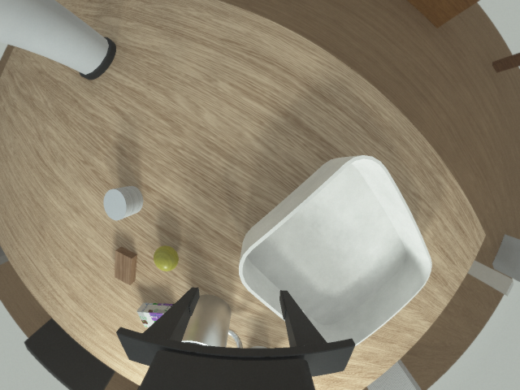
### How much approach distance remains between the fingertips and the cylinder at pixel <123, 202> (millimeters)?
106

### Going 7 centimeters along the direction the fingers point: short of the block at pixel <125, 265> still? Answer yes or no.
yes

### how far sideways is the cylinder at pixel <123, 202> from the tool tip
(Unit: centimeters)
left 17.0

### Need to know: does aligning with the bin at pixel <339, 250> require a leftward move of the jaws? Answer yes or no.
no

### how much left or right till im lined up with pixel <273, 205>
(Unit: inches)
right 1.6

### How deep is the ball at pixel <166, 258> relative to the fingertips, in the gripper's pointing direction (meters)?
0.119

